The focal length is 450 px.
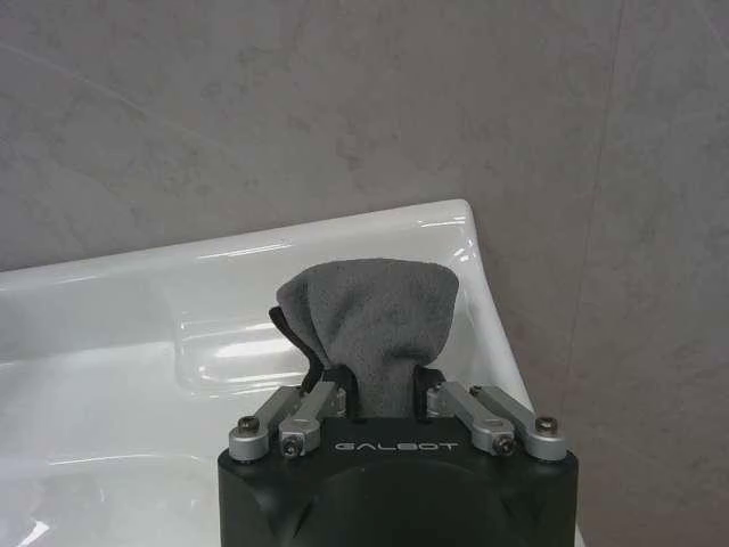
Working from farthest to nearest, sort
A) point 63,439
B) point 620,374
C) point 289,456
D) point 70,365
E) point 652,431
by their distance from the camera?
1. point 652,431
2. point 620,374
3. point 70,365
4. point 63,439
5. point 289,456

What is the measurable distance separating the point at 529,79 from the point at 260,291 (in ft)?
0.716

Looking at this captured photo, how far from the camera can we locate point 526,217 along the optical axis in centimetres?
31.8

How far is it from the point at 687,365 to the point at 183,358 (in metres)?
0.450

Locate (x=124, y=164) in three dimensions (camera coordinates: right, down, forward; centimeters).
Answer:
(-15.3, -7.3, 29.0)

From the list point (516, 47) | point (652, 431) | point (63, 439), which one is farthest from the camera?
point (652, 431)

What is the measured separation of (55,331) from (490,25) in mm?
371

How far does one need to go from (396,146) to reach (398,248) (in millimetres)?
66

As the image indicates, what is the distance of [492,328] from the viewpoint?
0.802 feet

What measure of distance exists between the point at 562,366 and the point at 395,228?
0.234m

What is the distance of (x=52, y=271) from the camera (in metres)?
0.330

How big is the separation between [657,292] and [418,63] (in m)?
0.274

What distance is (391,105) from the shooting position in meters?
0.268

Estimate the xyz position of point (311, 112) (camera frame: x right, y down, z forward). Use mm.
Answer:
(-28, -100, 270)

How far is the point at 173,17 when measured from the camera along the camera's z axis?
239 mm

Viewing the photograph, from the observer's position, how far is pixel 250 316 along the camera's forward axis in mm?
313

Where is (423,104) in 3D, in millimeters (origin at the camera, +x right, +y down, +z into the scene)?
(40, -104, 268)

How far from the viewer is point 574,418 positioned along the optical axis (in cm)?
46.4

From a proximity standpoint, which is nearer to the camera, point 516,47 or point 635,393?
point 516,47

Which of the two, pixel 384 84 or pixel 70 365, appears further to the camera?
pixel 70 365

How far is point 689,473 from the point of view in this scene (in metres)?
0.530

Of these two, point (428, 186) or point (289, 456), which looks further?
point (428, 186)

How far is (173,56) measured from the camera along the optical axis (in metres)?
0.250
